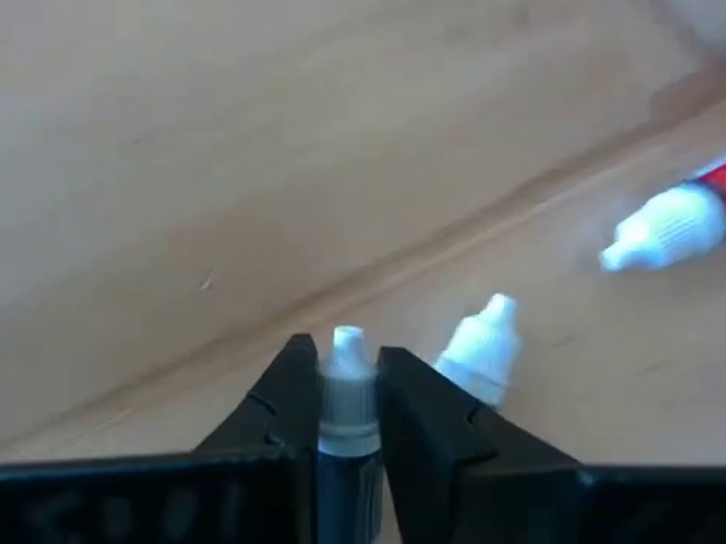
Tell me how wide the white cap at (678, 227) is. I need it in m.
0.016 metres.
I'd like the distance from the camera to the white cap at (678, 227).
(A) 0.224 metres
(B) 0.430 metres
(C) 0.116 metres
(C)
